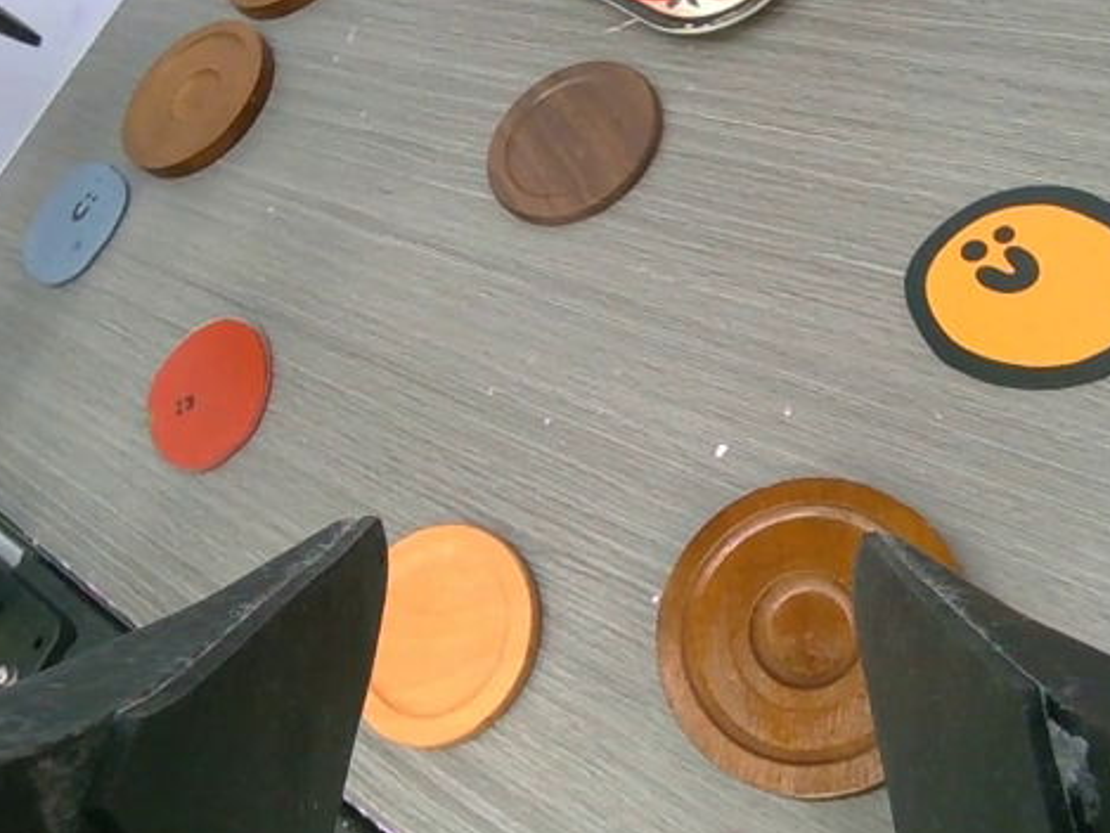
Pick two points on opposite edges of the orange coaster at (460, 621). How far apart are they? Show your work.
True size ≈ 8.7 cm
Edge pixels: (440, 745), (475, 526)
Size in pixels = √((475 - 440)² + (745 - 526)²) = 222 px
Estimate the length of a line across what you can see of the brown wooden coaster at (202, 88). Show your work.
True size ≈ 10.9 cm
Edge pixels: (134, 163), (262, 36)
Size in pixels = √((262 - 134)² + (163 - 36)²) = 180 px
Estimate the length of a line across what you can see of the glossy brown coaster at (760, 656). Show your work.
True size ≈ 10.8 cm
Edge pixels: (740, 779), (842, 481)
Size in pixels = √((842 - 740)² + (779 - 481)²) = 315 px
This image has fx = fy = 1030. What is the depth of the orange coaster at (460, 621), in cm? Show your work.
Distance = focal length · true size / size in pixels = 1030 · 8.7 / 222 = 40.4 cm
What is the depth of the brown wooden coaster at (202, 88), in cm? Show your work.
Distance = focal length · true size / size in pixels = 1030 · 10.9 / 180 = 62.4 cm
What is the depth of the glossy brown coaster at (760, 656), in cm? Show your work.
Distance = focal length · true size / size in pixels = 1030 · 10.8 / 315 = 35.3 cm
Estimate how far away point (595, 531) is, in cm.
40.6
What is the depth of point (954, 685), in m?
0.103
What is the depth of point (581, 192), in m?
0.469
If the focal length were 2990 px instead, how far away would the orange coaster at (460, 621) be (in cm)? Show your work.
Distance = focal length · true size / size in pixels = 2990 · 8.7 / 222 = 117.2 cm
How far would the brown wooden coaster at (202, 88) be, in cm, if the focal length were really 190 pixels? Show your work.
Distance = focal length · true size / size in pixels = 190 · 10.9 / 180 = 11.5 cm
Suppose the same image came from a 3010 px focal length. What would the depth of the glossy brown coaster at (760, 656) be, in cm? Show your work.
Distance = focal length · true size / size in pixels = 3010 · 10.8 / 315 = 103.2 cm
